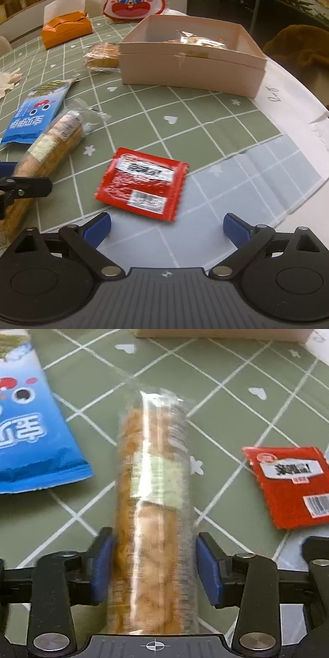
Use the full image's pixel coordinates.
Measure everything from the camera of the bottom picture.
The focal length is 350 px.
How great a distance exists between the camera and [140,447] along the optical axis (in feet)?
0.54

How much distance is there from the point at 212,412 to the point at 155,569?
0.14 meters

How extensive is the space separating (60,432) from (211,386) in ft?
0.41

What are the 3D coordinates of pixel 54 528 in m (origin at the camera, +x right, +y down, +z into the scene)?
(-0.055, 0.018, 0.171)

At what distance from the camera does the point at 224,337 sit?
296 millimetres

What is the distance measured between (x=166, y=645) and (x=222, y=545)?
0.436ft

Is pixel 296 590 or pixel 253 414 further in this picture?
pixel 253 414

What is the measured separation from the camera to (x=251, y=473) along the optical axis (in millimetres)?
224

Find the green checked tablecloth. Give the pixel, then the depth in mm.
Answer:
[223,380], 263 mm

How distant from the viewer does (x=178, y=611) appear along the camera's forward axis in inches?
5.17

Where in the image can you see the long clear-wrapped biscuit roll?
[152,502]

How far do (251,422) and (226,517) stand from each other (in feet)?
0.28

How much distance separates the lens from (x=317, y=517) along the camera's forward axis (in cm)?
21.1

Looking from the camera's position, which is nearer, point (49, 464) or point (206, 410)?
point (49, 464)

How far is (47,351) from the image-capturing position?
23.4 cm

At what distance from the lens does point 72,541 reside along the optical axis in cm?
17.0

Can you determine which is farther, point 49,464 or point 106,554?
point 49,464

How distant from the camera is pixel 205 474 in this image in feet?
0.70

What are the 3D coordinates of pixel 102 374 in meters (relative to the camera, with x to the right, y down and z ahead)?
(-0.044, -0.083, 0.234)
